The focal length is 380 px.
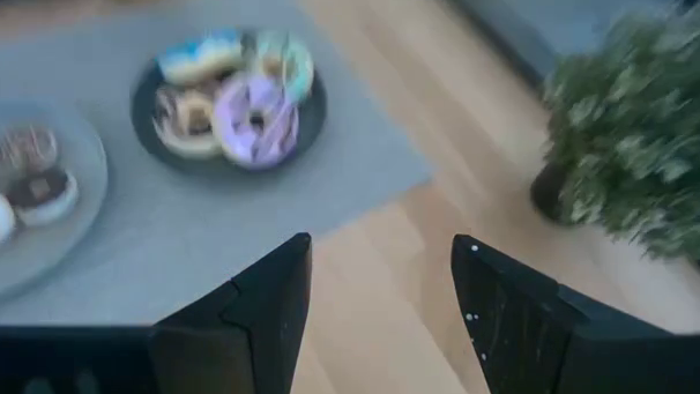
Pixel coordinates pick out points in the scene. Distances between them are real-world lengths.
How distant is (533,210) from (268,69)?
0.318 m

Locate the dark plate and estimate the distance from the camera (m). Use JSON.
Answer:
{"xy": [306, 135], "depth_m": 0.393}

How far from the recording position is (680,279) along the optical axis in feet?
1.256

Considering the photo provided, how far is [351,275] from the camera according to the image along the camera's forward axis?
342mm

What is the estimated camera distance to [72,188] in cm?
32.4

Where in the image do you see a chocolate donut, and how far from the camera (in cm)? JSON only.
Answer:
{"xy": [187, 112], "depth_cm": 35.8}

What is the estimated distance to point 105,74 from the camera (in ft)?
1.319

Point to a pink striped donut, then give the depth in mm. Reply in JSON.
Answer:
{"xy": [257, 120], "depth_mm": 358}

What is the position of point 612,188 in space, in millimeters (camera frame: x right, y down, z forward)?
(184, -6, 260)

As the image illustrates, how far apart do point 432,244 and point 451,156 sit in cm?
10.8

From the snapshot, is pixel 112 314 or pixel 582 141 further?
pixel 112 314

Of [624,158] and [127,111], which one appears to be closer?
[624,158]

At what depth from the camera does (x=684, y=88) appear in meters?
0.225

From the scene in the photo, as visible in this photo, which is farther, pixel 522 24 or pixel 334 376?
pixel 522 24

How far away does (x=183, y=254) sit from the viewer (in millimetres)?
329

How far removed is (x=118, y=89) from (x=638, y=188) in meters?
0.476

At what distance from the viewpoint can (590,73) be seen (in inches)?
10.94

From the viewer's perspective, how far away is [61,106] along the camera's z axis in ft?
1.165

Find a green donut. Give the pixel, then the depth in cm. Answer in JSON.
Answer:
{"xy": [284, 61], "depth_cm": 39.4}

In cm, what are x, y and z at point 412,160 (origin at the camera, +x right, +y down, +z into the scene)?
(6.8, -4.0, 40.5)

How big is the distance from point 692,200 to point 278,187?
32.2cm

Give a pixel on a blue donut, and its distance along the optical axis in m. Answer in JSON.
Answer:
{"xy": [202, 54], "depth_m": 0.351}
